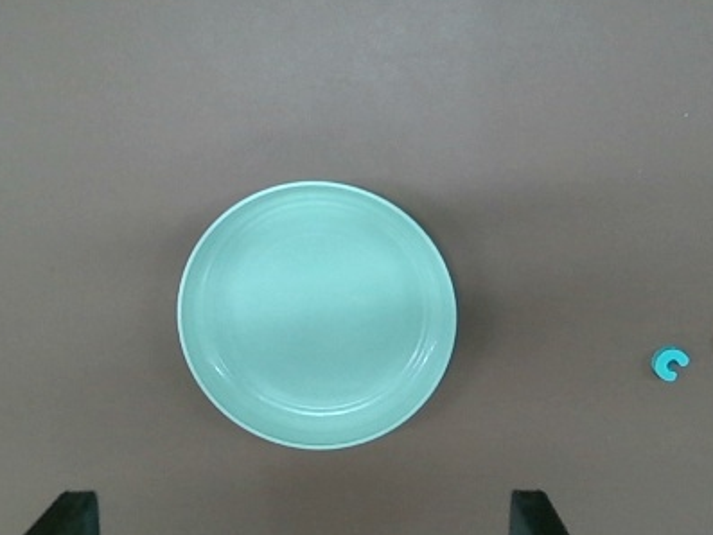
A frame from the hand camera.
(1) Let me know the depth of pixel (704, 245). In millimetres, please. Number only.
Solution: 501
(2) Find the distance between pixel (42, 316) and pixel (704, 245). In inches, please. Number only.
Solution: 19.4
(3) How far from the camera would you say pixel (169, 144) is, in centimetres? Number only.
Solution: 49.3
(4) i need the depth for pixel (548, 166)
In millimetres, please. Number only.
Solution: 492
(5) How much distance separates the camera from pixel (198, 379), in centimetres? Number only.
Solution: 50.4
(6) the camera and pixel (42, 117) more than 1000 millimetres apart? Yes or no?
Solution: No
